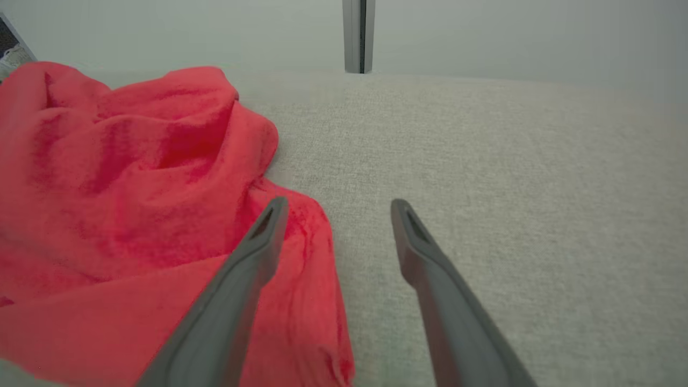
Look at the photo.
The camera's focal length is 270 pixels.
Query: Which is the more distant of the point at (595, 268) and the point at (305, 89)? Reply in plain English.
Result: The point at (305, 89) is deeper.
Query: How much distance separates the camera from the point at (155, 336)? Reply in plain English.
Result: Depth: 10.2 cm.
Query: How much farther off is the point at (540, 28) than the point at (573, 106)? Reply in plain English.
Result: Depth difference is 21.9 cm.
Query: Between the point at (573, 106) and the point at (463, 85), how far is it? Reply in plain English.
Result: My estimate is 10.9 cm.
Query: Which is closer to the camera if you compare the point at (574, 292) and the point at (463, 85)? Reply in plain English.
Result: Closer: the point at (574, 292)
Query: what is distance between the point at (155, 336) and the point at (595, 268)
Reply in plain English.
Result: That's roughly 21.2 cm.
